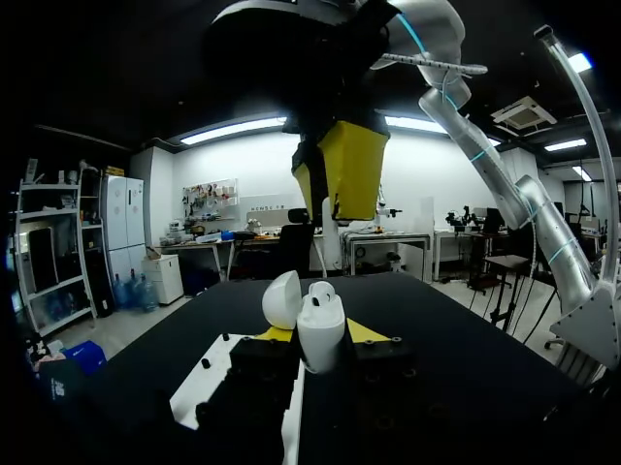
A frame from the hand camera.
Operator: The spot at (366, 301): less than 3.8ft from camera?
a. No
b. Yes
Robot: b. Yes
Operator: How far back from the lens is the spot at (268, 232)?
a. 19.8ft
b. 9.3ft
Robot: b. 9.3ft
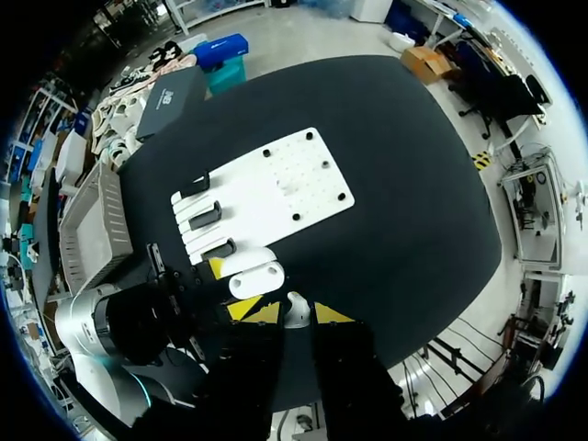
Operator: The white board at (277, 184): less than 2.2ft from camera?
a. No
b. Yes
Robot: b. Yes
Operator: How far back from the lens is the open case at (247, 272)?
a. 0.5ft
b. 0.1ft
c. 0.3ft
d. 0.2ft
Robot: a. 0.5ft
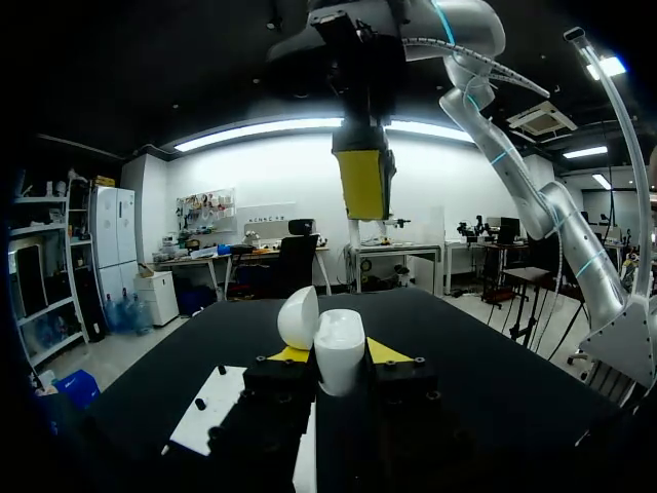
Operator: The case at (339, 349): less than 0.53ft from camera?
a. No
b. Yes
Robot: b. Yes
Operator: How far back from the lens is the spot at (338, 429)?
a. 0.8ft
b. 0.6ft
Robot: b. 0.6ft
